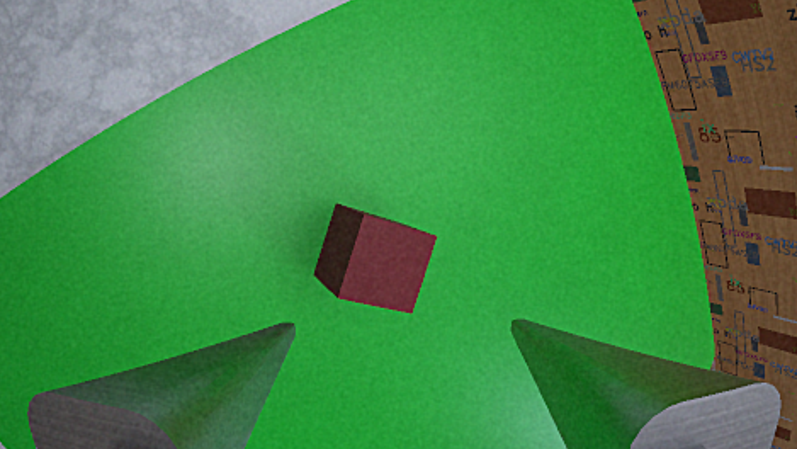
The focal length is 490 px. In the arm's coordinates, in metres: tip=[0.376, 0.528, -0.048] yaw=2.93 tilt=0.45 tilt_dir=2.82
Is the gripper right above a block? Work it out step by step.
Block: pixel (374, 259)
Going straight down, the gripper lands at: (352, 290)
Offset right in the image ≈ 0.009 m
Offset up in the image ≈ 0.010 m
Image right, in the arm's axes = (cos(yaw), sin(yaw)) = (cos(2.93), sin(2.93)) = (-0.978, 0.210)
Image up, in the arm's axes = (-sin(yaw), cos(yaw)) = (-0.210, -0.978)
Move = offset right × image right + offset up × image up = 0.009 × (-0.978, 0.210) + 0.010 × (-0.210, -0.978) = (-0.011, -0.008) m
Goal = tip + move = (0.376, 0.528) + (-0.011, -0.008) = (0.365, 0.520) m
Length of the move = √((-0.011)² + (-0.008)²) = 0.014 m
Lined up (within 0.02 m)? 0.014 < 0.02, so yes
